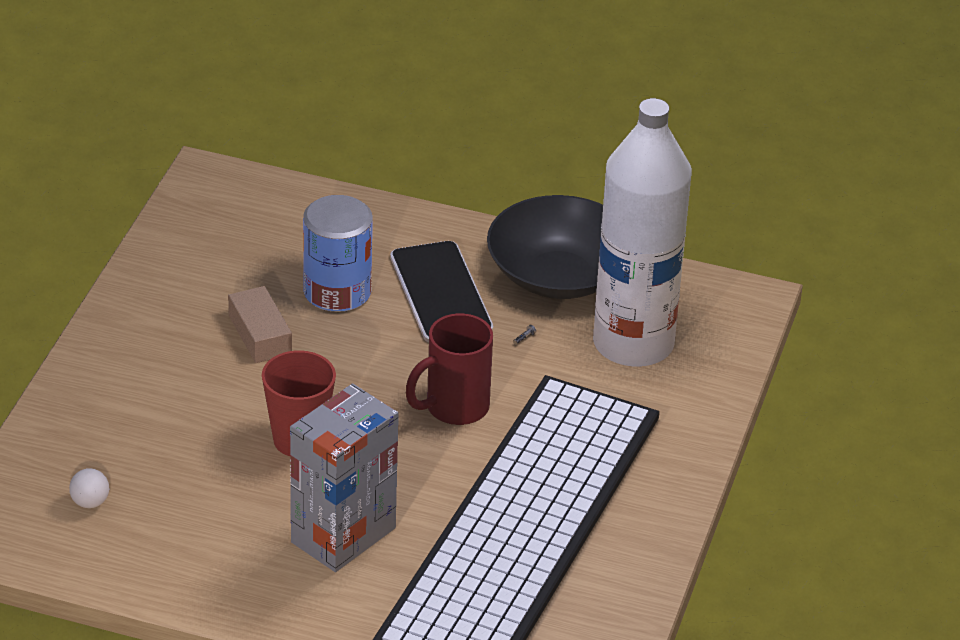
Jaw opening for the box near (343, 477) in cm? Roughly 11 centimeters.
What is the maximum extent of the box near (343, 477) in cm? 18 centimeters end to end.
